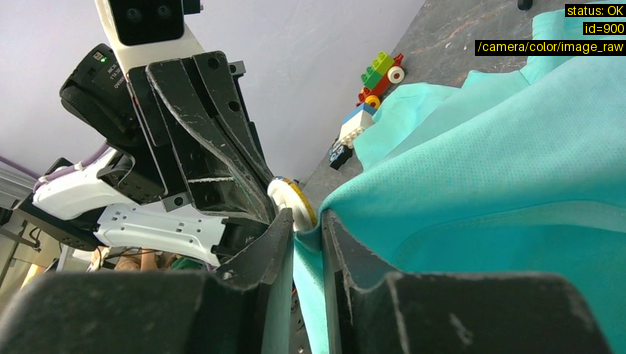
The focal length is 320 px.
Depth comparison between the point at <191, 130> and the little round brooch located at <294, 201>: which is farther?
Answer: the point at <191, 130>
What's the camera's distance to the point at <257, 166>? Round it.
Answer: about 7 inches
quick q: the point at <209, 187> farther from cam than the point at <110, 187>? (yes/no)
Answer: no
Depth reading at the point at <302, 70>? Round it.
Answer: about 28 inches
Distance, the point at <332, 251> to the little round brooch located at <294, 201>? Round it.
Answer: about 2 inches
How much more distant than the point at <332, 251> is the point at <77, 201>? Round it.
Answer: about 12 inches
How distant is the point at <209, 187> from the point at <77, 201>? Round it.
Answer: about 12 inches
